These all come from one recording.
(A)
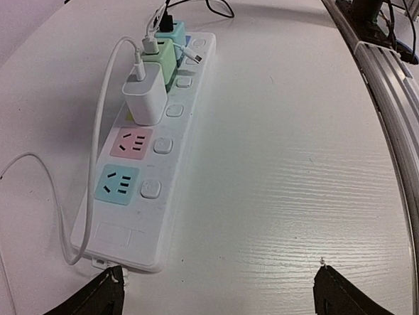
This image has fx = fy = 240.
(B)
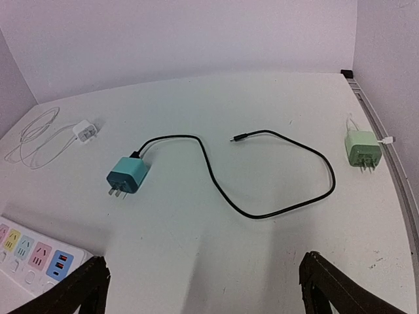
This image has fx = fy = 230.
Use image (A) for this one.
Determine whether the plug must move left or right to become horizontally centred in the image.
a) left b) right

b)

